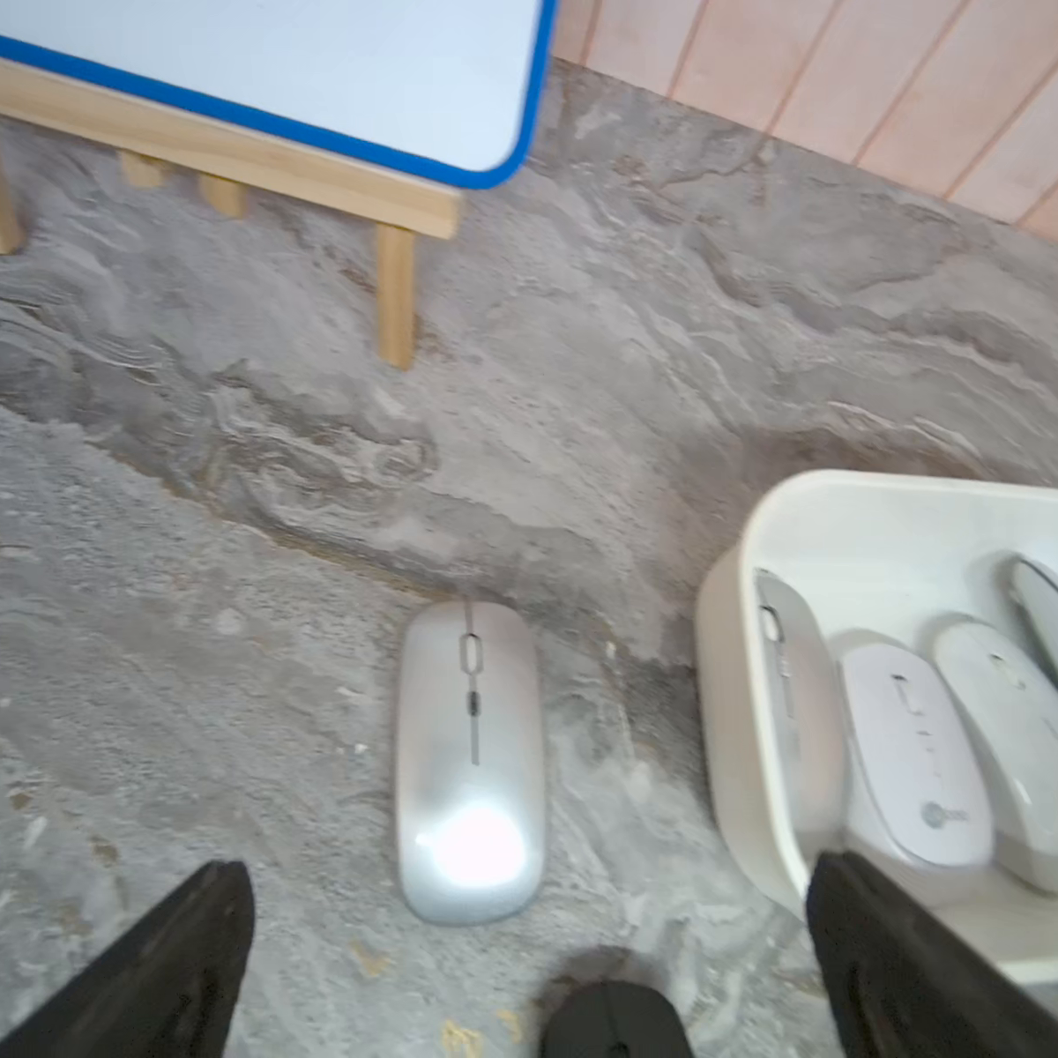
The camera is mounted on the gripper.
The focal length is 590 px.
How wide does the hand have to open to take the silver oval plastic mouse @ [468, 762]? 5.3 cm.
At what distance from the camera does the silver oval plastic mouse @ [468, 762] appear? 21.0 cm.
